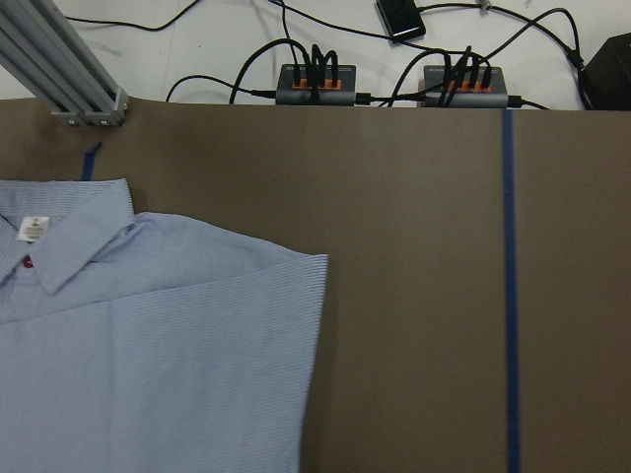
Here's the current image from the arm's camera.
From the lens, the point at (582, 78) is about 55 centimetres away.
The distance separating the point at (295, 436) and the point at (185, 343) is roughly 12 centimetres.
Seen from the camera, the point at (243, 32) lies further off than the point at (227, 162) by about 17 centimetres.
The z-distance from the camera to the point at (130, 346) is 39 centimetres.
